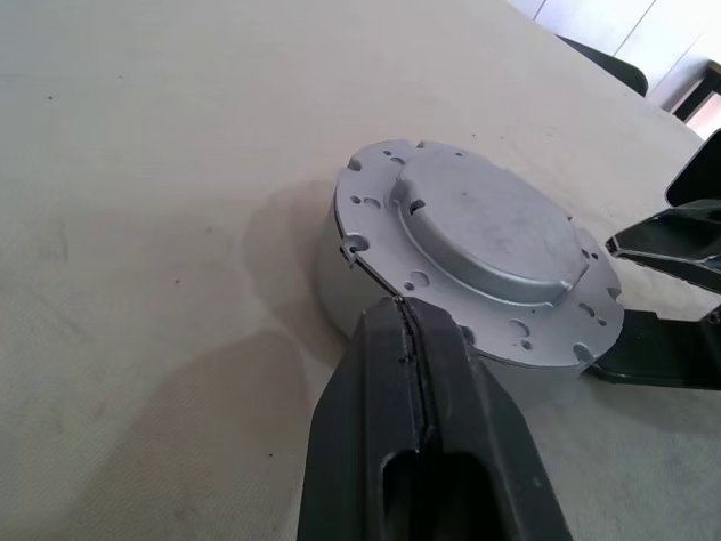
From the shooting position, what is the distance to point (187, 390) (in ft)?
0.356

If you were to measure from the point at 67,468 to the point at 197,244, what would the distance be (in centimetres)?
7.0

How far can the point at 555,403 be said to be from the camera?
0.151m

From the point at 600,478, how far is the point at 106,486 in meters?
0.136

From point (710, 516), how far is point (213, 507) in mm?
155

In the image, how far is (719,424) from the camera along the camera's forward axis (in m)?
0.174

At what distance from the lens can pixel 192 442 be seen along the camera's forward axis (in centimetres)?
10.1

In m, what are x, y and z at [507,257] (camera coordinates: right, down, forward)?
(0.042, -0.004, 0.128)

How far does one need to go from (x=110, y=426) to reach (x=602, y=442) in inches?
5.74

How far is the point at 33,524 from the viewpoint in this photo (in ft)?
0.271

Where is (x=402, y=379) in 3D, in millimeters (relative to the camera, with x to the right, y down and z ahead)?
(6, 16, 66)

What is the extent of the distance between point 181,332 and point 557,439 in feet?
0.387

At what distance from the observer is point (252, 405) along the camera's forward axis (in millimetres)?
112

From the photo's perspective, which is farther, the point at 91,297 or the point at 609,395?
the point at 609,395

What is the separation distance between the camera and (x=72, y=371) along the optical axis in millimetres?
103

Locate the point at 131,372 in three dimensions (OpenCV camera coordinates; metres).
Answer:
(-0.055, 0.025, 0.107)

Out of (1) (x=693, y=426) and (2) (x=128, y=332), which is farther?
(1) (x=693, y=426)

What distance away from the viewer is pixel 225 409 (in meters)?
0.109

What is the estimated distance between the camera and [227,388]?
0.112m

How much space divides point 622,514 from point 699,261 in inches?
3.02

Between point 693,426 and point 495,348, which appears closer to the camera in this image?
point 495,348
